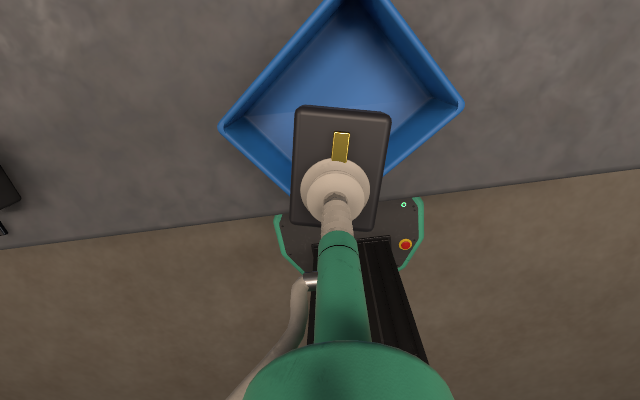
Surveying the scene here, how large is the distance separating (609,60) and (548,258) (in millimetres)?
1330

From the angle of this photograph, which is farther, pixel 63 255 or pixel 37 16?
pixel 63 255

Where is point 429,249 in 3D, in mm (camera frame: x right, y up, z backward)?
(518, -234, -1396)

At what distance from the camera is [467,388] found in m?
1.83

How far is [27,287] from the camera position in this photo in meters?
1.56

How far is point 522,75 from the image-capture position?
0.39 metres

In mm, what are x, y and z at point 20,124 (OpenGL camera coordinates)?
(-438, 110, -431)

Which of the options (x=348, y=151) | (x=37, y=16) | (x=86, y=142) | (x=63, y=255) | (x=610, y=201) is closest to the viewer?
(x=348, y=151)

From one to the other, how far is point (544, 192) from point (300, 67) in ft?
4.34

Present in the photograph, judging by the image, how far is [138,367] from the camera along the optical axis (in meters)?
1.82

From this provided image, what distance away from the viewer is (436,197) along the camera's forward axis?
128.0cm

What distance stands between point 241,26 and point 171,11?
0.09 m

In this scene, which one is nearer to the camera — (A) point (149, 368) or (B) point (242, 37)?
(B) point (242, 37)

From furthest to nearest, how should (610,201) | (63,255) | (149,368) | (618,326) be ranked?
(149,368) → (618,326) → (63,255) → (610,201)

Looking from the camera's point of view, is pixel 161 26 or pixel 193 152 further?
pixel 193 152

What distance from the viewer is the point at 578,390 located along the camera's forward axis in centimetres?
180.6

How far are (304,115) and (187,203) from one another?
37.0 centimetres

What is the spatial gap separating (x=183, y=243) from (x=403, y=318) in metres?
1.10

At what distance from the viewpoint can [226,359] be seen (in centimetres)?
177.0

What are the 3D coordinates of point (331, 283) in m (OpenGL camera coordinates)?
(0.004, -0.029, -0.103)

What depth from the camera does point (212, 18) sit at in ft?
1.20

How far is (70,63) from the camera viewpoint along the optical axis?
0.39 metres

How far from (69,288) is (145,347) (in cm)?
53.2
